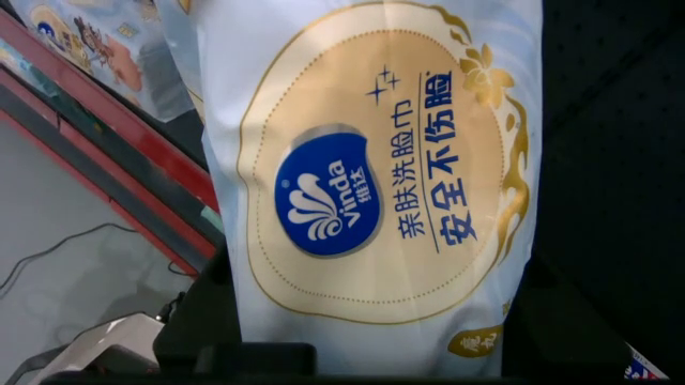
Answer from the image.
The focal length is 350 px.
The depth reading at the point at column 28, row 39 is 18.6 in.
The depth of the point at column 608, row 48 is 13.4 in.
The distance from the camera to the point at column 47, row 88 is 32.8 in.
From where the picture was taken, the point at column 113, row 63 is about 15.0 in away.
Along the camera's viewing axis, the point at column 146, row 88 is 14.9 in out.
